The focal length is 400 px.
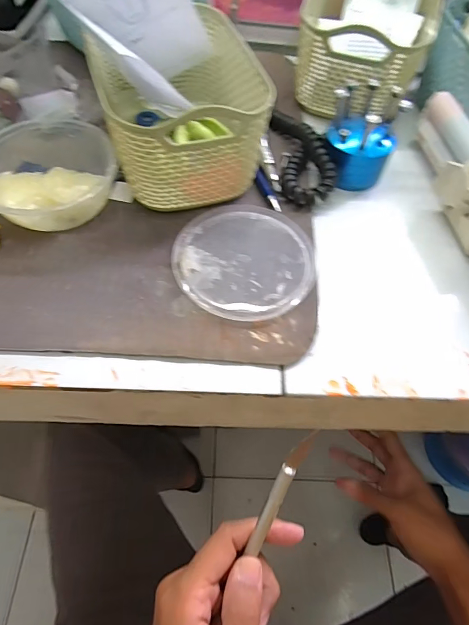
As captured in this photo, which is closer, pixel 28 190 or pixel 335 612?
pixel 28 190

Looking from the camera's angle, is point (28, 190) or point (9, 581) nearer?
point (28, 190)

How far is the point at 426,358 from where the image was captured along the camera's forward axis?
0.907 feet

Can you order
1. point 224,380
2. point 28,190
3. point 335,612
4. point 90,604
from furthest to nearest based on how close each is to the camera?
point 335,612 → point 90,604 → point 28,190 → point 224,380

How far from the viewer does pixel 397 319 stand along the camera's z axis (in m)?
0.293

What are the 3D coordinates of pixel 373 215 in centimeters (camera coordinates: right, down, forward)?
(12.0, -8.4, 34.3)

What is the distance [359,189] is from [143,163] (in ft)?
0.636

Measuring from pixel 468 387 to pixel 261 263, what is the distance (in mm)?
165

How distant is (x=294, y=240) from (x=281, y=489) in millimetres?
182

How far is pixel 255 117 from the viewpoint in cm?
26.9

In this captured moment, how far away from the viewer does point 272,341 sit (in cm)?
27.1

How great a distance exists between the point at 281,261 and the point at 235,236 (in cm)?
4.1

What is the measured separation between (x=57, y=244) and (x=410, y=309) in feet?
0.894

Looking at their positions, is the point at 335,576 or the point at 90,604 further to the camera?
the point at 335,576

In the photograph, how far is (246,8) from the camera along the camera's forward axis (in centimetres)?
50.4

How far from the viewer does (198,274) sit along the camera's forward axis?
0.954 feet

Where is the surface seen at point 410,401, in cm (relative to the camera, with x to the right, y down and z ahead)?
(11.7, 5.9, 26.5)

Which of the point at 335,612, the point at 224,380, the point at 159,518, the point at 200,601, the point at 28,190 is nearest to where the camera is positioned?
the point at 200,601

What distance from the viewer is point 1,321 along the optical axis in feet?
0.874

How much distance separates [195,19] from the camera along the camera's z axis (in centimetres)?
32.1

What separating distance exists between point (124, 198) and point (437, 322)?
26.4 centimetres

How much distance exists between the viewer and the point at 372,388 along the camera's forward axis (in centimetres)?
26.2

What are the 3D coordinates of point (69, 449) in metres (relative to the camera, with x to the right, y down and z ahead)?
(-0.205, 0.170, 0.494)
